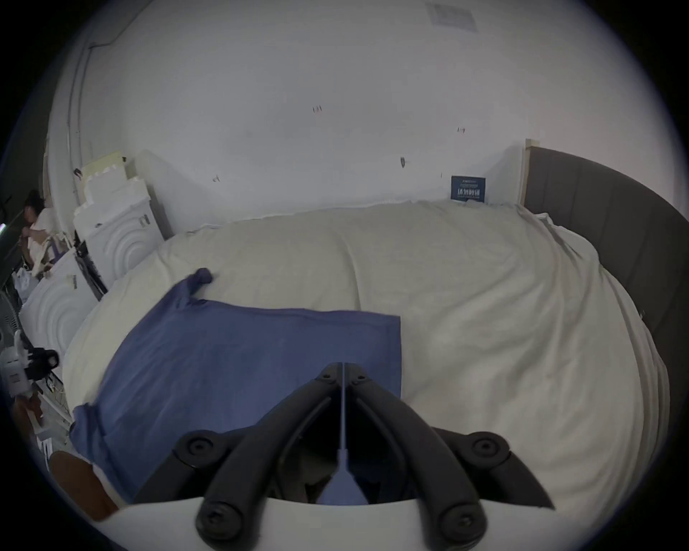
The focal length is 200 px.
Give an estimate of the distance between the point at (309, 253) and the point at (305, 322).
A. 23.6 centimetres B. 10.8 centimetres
A.
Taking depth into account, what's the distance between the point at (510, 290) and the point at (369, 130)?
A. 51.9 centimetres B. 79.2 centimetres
B.
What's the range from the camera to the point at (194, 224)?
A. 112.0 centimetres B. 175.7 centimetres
A.
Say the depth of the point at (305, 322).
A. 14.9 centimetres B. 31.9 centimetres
B.
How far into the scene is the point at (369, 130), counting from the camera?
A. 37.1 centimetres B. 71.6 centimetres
B.
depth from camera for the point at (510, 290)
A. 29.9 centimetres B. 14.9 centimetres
A.
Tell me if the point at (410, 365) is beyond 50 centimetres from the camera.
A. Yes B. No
B.
